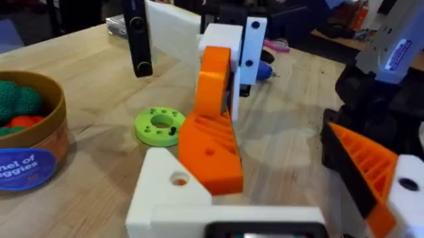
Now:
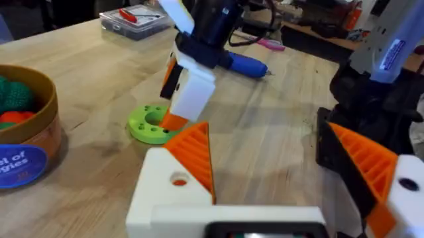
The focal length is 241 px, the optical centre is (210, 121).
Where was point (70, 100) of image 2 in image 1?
[78, 104]
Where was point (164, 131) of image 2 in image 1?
[169, 133]
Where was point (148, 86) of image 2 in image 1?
[153, 89]
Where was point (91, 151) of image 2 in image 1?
[99, 154]
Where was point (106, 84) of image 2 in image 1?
[112, 88]
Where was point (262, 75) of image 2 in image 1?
[267, 76]
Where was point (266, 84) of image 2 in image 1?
[271, 86]
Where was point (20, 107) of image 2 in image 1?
[30, 112]
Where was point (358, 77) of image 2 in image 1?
[363, 77]
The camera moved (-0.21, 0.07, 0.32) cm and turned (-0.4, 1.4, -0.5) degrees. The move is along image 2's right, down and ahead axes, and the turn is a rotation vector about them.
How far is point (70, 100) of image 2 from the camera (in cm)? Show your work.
Same point in image 1: (78, 104)
Lens distortion: small
With the camera's turn undone = (78, 104) rotated by (0.4, -1.4, 0.5) degrees = (70, 101)
Shift in y = 101 - 100 = 1 px, too small to triangulate
Estimated depth ≈ 42.6 cm
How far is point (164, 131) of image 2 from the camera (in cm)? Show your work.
Same point in image 1: (169, 133)
Lens distortion: small
With the camera's turn undone = (169, 133) rotated by (0.4, -1.4, 0.5) degrees = (163, 131)
Shift in x = 163 - 164 = -1 px, too small to triangulate
Estimated depth ≈ 39.0 cm
